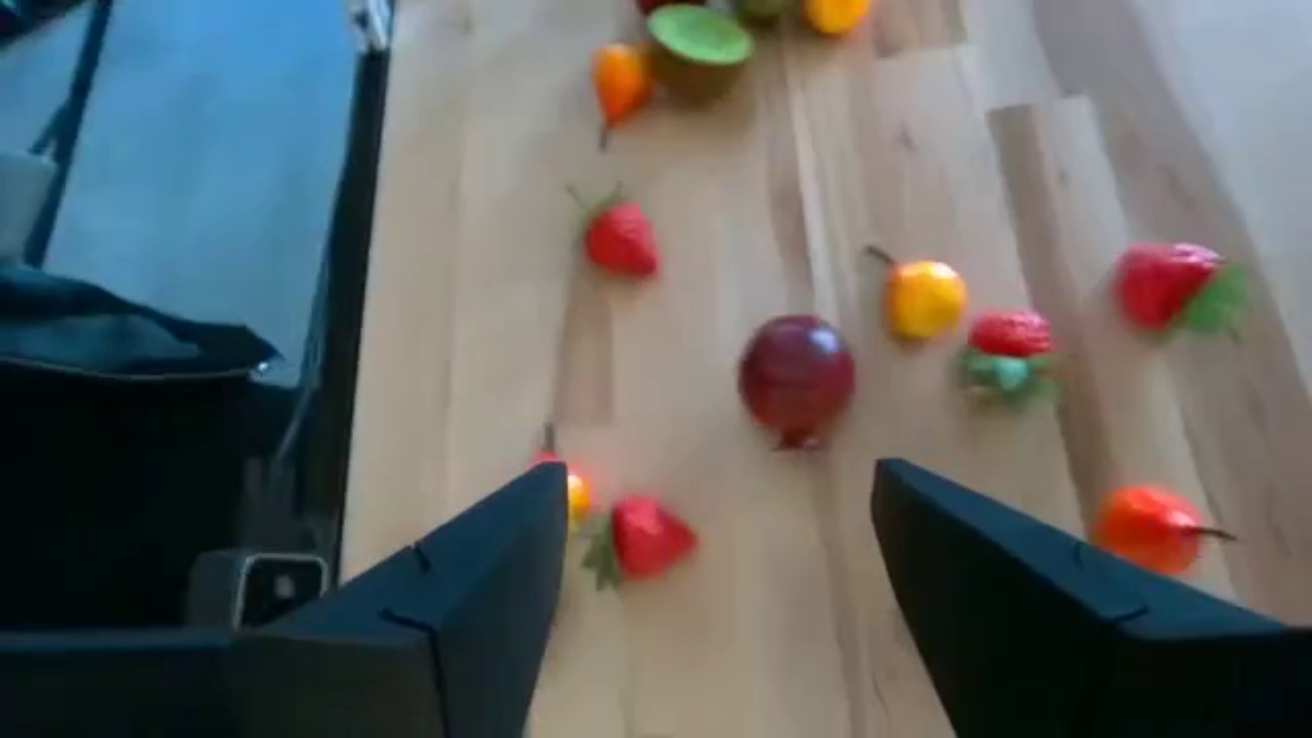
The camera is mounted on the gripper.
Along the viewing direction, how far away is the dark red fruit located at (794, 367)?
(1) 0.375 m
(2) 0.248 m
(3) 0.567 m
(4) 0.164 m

(2) 0.248 m

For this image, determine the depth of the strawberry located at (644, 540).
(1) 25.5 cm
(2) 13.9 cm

(1) 25.5 cm

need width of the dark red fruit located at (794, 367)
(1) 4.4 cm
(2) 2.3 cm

(1) 4.4 cm

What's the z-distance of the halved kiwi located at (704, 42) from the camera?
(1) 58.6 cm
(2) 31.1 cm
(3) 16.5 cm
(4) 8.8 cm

(2) 31.1 cm

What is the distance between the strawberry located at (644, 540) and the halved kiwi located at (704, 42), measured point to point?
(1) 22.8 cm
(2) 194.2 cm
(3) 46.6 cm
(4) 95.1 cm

(1) 22.8 cm

